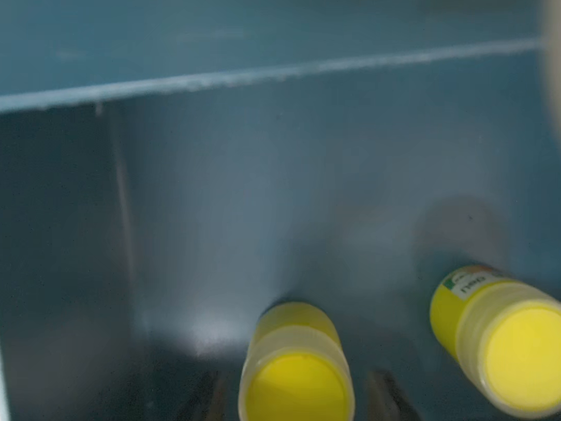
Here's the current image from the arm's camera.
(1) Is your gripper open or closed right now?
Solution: Open
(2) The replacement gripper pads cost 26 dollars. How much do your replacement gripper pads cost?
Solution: 26 dollars
(3) Is the robot's tool lined up with the pulled-out teal drawer seen at (x=189, y=190), allowing 30 millimetres of error? (Y/N)
Solution: N.
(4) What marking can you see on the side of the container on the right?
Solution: It has a small white and green label with dark lettering.
(5) What's the along-axis gap between the gripper tips and the pulled-out teal drawer seen at (x=189, y=190)? A rough figure will do.
Solution: Approx. 72 millimetres.
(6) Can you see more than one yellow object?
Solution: Yes, there are two yellow objects in view.
